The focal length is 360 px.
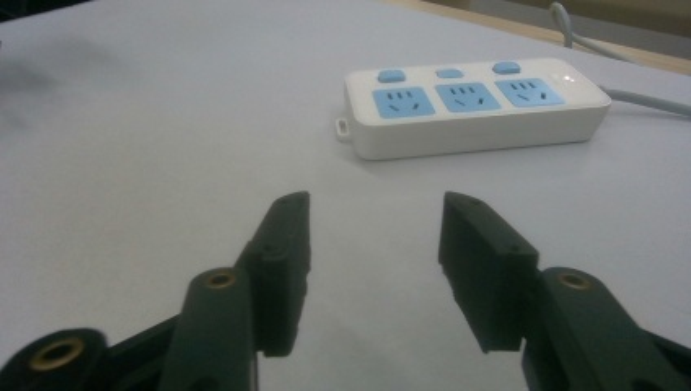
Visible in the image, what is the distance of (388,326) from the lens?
153mm

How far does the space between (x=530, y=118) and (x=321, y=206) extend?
140 millimetres

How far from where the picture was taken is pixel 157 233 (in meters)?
0.190

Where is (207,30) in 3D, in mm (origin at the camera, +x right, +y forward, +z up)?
(-151, 388, 182)

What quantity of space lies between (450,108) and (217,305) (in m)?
0.194

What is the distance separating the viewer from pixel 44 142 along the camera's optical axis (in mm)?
249

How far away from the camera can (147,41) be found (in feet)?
1.210

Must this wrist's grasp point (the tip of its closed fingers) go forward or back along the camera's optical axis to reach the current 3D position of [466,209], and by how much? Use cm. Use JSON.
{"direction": "back", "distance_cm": 2.5}

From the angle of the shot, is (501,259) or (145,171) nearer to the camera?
(501,259)

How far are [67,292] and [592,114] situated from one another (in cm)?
31.0

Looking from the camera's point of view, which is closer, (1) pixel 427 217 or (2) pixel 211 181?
(1) pixel 427 217

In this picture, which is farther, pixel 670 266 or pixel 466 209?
pixel 670 266

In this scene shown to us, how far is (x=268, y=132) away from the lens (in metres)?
0.254

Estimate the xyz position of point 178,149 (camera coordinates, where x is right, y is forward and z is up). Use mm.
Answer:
(-114, 243, 32)

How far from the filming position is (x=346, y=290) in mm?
165

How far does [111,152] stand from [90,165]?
0.051ft

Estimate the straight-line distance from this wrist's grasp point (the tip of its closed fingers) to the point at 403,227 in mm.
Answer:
83

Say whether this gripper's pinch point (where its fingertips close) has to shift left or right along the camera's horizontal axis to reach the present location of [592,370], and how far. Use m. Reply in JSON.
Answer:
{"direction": "right", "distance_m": 0.025}

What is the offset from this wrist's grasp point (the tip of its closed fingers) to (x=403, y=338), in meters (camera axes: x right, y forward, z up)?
(0.016, 0.037, -0.054)

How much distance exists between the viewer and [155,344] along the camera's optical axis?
0.207 feet

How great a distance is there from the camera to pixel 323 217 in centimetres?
19.7

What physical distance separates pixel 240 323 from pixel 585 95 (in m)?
0.258

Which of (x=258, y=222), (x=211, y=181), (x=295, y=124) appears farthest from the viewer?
(x=295, y=124)

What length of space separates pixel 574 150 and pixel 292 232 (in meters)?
0.230

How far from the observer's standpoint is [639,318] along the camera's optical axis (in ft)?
0.504

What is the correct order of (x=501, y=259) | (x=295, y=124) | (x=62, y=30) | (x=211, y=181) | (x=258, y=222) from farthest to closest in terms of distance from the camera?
(x=62, y=30) > (x=295, y=124) > (x=211, y=181) > (x=258, y=222) > (x=501, y=259)

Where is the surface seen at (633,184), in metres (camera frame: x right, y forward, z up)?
(0.174, 0.212, 0.006)
